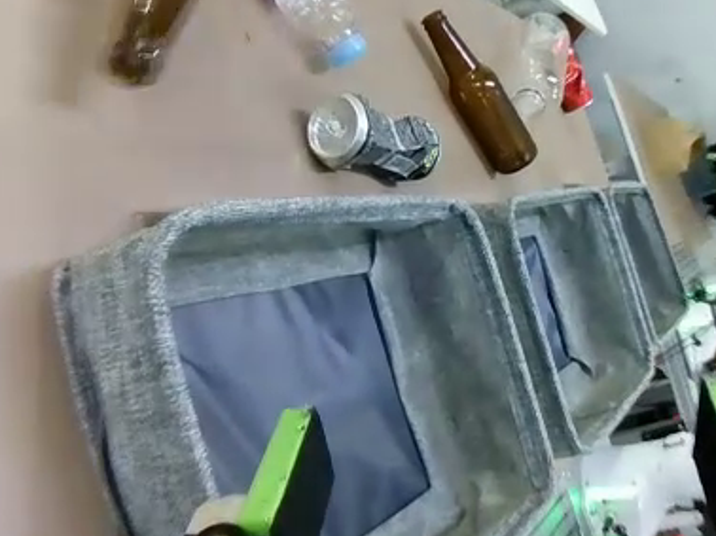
Measured from the camera, the spot at pixel (601, 455) is 104.2 cm away.
The photo places the spot at pixel (597, 525) at a depth of 97.3 cm.
Looking at the spot at pixel (703, 148) and the spot at pixel (57, 220), the camera sits closer to the spot at pixel (57, 220).
Of the spot at pixel (180, 254) and the spot at pixel (419, 252), nearest the camera position is the spot at pixel (180, 254).
Relative to the camera, the spot at pixel (125, 50) sits at a depth of 31.6 cm.
